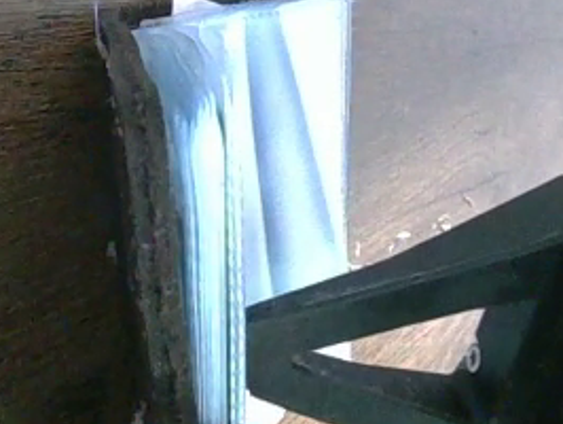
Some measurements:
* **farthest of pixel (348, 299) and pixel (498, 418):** pixel (498, 418)
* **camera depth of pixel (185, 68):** 12.1 centimetres
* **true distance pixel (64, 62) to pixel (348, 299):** 6.7 centimetres
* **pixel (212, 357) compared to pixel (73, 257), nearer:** pixel (212, 357)
